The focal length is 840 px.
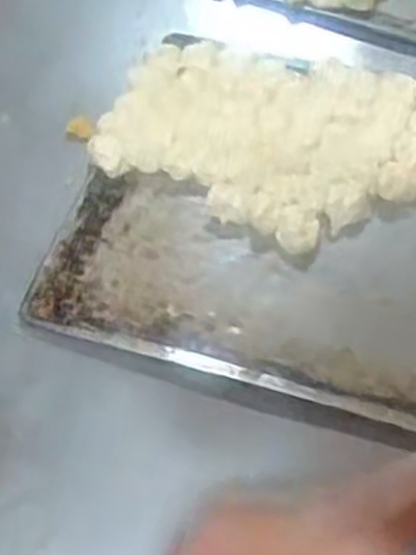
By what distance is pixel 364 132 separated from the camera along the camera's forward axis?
707mm

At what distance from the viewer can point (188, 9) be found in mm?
820

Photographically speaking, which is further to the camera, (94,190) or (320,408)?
(94,190)

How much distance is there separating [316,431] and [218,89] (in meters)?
0.323

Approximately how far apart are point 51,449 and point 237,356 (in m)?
0.148

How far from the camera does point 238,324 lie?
2.085 feet

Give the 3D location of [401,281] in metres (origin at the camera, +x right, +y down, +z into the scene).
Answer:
(0.150, 0.002, 0.654)

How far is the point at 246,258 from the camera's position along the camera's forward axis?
67.1 centimetres

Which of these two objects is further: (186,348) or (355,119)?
(355,119)

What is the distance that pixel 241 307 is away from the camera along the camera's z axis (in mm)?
646

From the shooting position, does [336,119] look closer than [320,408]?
No

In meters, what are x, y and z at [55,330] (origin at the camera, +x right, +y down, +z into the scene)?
(-0.116, 0.040, 0.644)

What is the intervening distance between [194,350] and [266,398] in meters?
0.064

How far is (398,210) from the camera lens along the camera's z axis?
0.681 m

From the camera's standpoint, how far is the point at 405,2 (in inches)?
31.23

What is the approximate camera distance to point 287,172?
2.265 ft

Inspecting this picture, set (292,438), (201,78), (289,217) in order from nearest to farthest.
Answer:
1. (292,438)
2. (289,217)
3. (201,78)

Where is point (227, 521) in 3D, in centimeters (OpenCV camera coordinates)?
(0.9, 11.5, 40.4)

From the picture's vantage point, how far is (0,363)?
0.636 metres

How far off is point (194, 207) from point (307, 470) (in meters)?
0.237

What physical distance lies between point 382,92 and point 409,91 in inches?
0.89

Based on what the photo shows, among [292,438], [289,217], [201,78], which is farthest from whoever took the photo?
[201,78]

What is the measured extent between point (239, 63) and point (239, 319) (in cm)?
26.1
